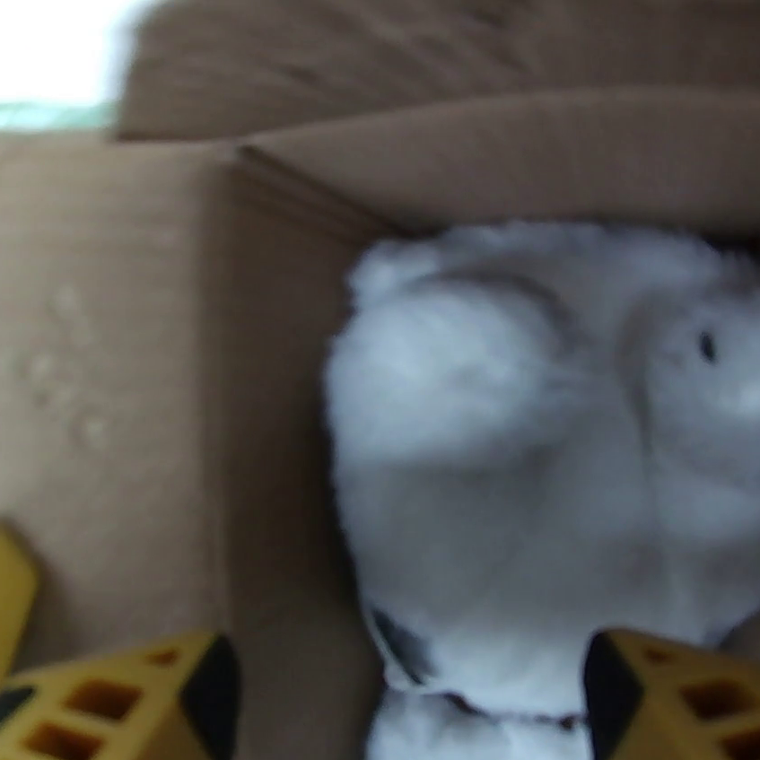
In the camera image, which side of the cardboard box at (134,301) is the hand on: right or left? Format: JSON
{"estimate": "right"}
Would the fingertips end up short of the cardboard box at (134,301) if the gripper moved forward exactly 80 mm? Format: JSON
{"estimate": false}
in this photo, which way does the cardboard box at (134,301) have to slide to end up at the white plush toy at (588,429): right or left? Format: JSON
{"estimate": "right"}
